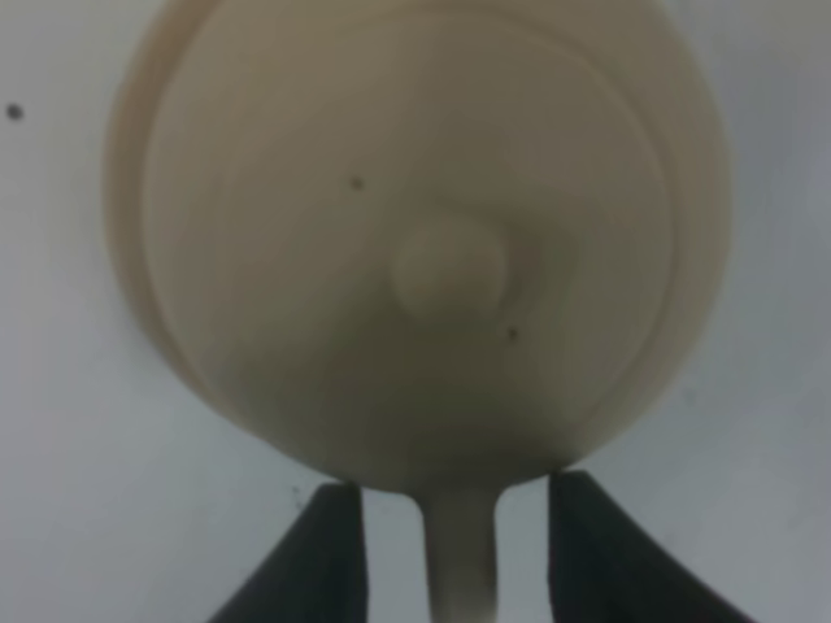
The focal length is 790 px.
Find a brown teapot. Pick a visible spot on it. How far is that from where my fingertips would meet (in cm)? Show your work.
Where the fingertips would meet: pixel (434, 509), depth ≈ 12.0 cm
Brown teapot: pixel (429, 248), depth ≈ 13.2 cm
Forward = object depth - fingertip depth = 13.2 - 12.0 = 1.2 cm
Right of the fingertips ≈ -0.1 cm
Down from the fingertips ≈ -4.1 cm
Total distance = sqrt(forward^2 + right^2 + down^2) = sqrt(1.2^2 + (-0.1)^2 + (-4.1)^2) = 4.3 cm
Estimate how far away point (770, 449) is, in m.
0.182
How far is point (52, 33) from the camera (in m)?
0.151
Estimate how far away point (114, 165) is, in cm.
15.4
